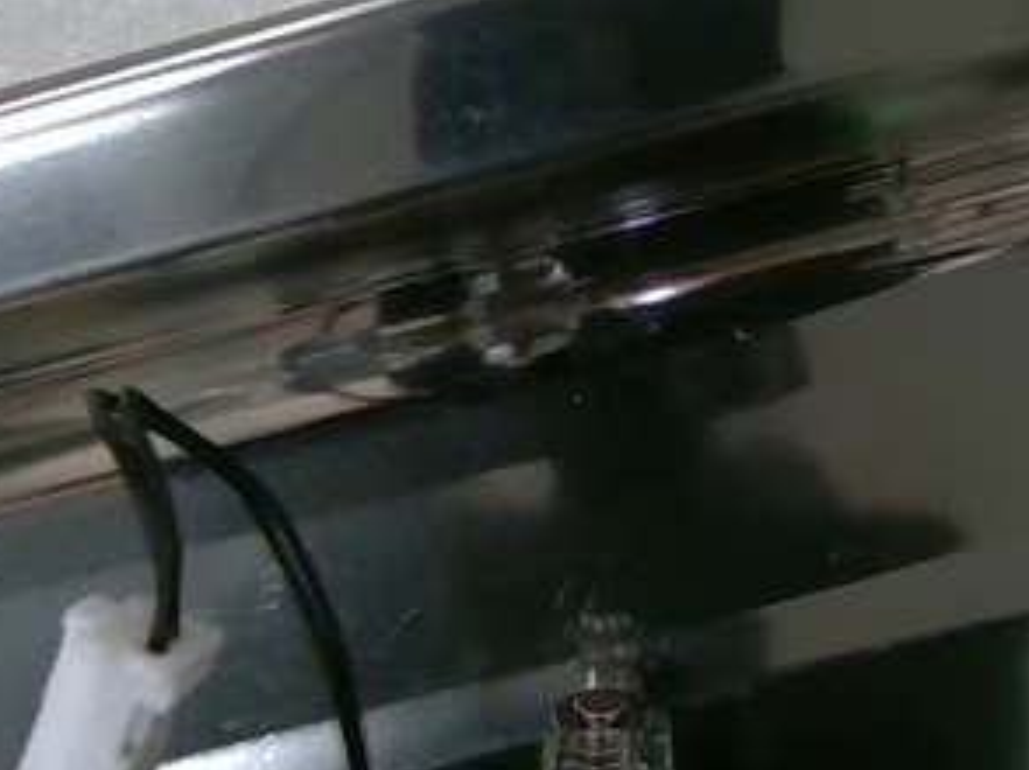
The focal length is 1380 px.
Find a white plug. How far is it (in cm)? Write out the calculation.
Location: (103, 729)
Endpoints: (52, 682), (167, 740)
Size in the image = √((167 - 52)² + (740 - 682)²) = 129 px
True size ≈ 1.1 cm
Distance from the camera = focal length × true size / size in the image = 1380 × 1.1 / 129 = 11.8 cm
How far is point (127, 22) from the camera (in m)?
0.108
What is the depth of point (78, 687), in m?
0.112
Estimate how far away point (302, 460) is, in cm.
11.0
